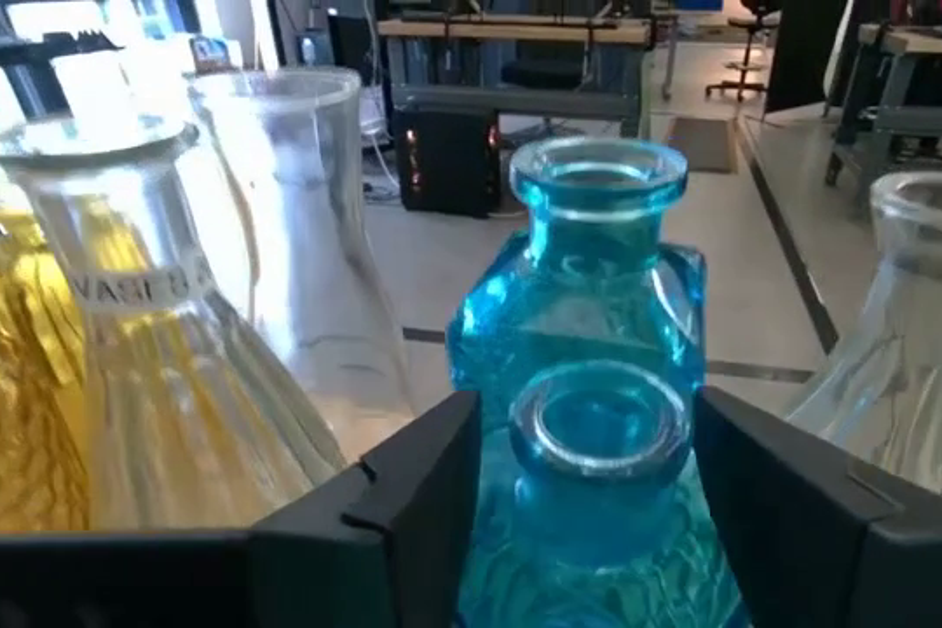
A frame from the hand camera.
Tapping the blue vase near column 576, row 325 on its left side as the camera sees it: will that move the blue vase near column 576, row 325 away from the small amber vase near column 30, row 498?
Answer: yes
If you convert top-origin pixel y to y-up coordinates using y' = height - y, which has the smaller y', the blue vase near column 576, row 325 or the small amber vase near column 30, row 498?
Answer: the small amber vase
Panning a tight window horizontally from the small amber vase near column 30, row 498 toward the blue vase near column 576, row 325: is that a pan to the left or right?
Answer: right
